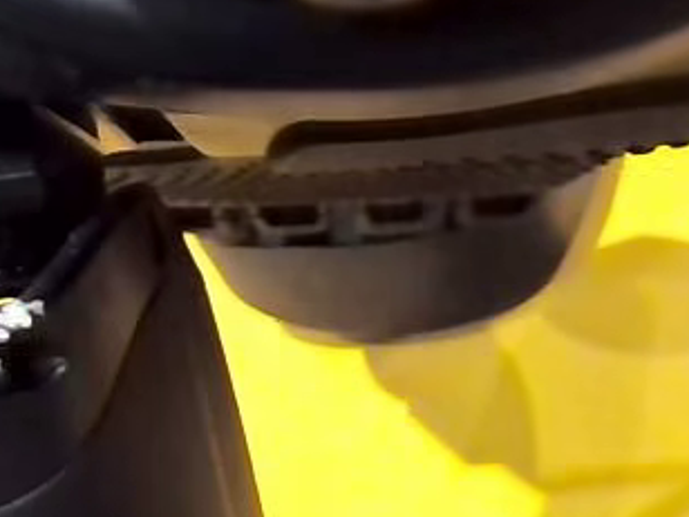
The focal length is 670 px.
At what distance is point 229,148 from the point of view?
0.236ft

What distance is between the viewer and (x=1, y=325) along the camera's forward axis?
4.6cm

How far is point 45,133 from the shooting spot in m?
0.061

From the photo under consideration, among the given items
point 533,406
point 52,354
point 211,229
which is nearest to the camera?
point 52,354

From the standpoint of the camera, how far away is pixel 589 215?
0.466 feet

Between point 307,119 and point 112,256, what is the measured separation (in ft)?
0.074

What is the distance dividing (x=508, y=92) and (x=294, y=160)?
0.023 m

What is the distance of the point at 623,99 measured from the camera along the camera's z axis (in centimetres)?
7.1

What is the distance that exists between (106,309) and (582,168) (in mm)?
58

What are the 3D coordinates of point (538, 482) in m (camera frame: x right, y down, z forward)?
(0.047, 0.055, 0.167)

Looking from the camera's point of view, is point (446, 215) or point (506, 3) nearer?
point (506, 3)

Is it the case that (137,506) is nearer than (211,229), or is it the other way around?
(137,506)

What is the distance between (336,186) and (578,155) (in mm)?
27

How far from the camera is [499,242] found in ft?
0.378

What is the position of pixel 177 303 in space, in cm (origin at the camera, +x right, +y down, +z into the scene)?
(-1.7, 0.4, 6.6)

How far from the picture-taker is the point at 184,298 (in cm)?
6.7

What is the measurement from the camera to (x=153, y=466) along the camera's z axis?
5.8 cm

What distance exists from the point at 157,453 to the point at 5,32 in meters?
0.039

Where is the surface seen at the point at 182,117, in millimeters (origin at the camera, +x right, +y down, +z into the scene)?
(-16, -14, 67)

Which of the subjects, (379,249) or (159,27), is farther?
(379,249)

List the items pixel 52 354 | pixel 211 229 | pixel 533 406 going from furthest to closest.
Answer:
pixel 533 406 > pixel 211 229 > pixel 52 354

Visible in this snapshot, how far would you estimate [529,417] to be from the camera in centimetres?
17.3

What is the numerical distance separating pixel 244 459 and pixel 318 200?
32 millimetres
